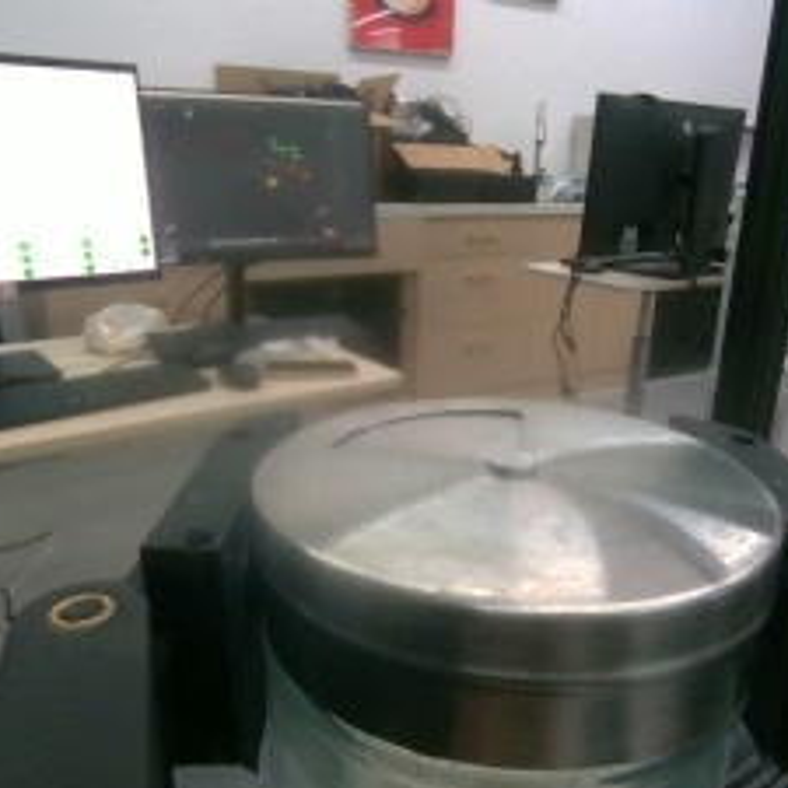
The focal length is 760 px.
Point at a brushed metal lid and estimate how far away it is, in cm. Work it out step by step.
Pixel: (520, 548)
Opposite edges: (267, 583), (772, 583)
Size in the image = 772 - 267 = 505 px
True size ≈ 4.8 cm
Depth = focal length × true size / size in the image = 760 × 4.8 / 505 = 7.2 cm
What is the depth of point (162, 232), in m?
1.420
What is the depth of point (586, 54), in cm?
338.4
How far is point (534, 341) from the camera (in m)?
3.133
